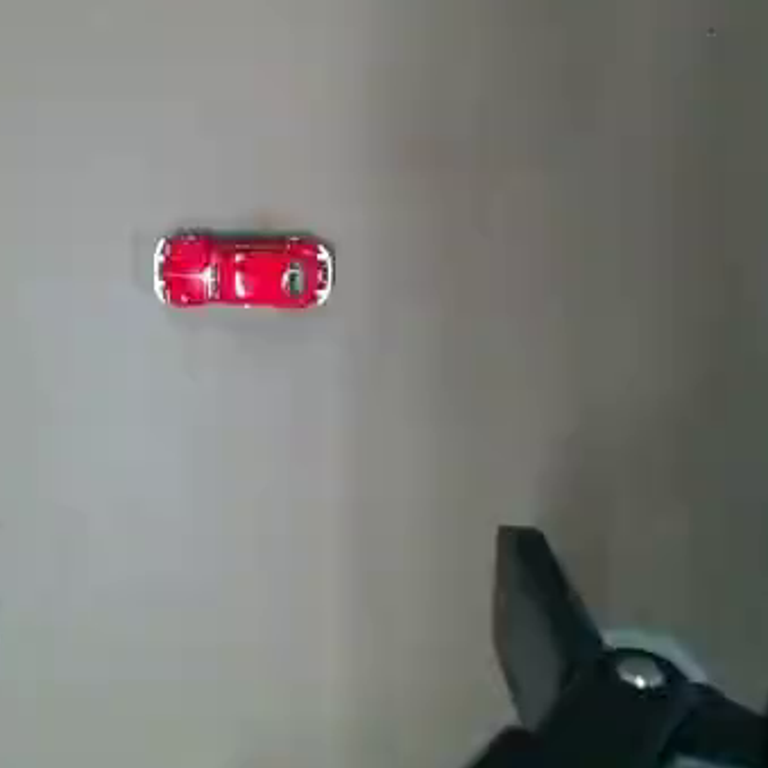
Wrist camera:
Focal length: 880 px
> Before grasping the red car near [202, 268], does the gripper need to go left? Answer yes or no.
Yes.
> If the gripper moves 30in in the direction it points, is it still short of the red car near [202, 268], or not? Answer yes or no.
No.
